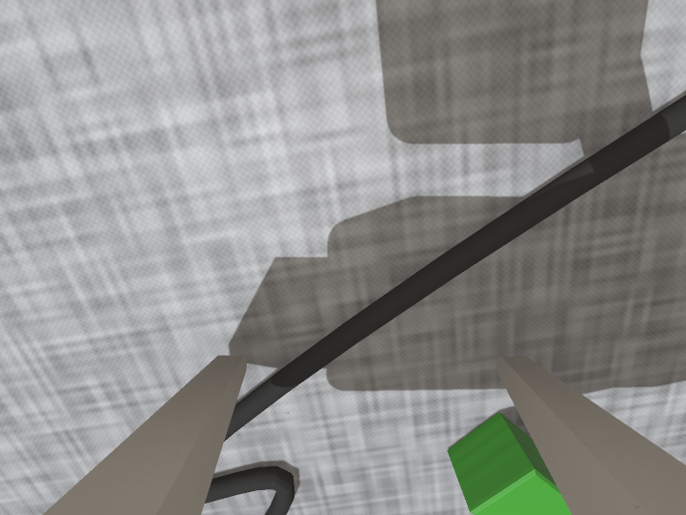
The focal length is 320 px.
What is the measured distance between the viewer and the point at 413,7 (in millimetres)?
64

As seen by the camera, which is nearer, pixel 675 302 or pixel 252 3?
pixel 252 3

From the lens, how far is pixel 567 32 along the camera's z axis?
6.7 centimetres

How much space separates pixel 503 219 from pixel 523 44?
3.7 centimetres

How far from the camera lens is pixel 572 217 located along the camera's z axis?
8.0 cm

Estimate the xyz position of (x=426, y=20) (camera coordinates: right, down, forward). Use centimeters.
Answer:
(1.7, -4.9, 6.5)

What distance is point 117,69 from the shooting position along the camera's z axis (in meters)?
0.066

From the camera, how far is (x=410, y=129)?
0.237ft

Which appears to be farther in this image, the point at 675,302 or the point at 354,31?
the point at 675,302

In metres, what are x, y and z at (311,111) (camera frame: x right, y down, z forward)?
(-0.007, -0.033, 0.070)

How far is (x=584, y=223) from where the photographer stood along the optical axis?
81 mm

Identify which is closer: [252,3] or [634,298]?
[252,3]

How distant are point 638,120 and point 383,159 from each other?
0.195 ft

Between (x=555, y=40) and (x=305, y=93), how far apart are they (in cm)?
5.4

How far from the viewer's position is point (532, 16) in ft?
0.214

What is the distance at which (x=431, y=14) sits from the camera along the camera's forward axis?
0.212 ft

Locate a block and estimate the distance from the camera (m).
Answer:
(504, 472), 0.089 m

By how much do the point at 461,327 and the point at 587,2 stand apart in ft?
0.258
